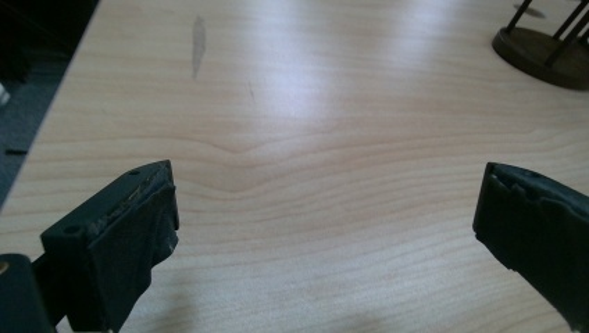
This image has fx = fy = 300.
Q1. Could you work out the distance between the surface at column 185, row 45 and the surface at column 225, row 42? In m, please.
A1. Approximately 0.030 m.

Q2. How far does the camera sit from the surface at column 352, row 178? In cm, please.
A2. Approximately 15.9 cm.

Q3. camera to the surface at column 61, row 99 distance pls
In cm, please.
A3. Approximately 16.1 cm.

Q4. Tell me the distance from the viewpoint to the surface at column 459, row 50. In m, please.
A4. Approximately 0.300 m.

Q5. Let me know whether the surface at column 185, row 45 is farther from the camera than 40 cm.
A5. No.

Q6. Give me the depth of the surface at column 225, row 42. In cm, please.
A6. Approximately 23.1 cm.

